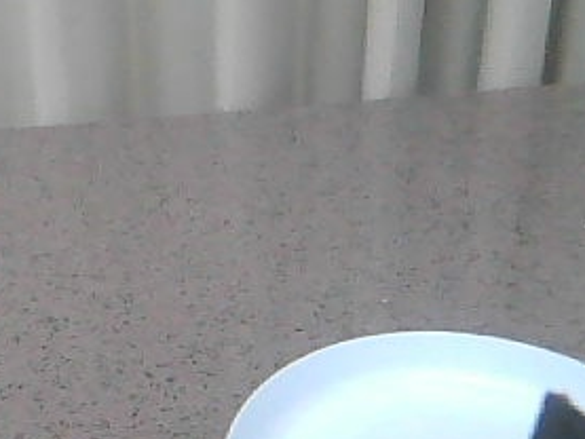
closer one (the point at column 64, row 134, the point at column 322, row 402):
The point at column 322, row 402
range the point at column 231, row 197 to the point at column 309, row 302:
12.2 cm
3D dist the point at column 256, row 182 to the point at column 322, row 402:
22.3 cm
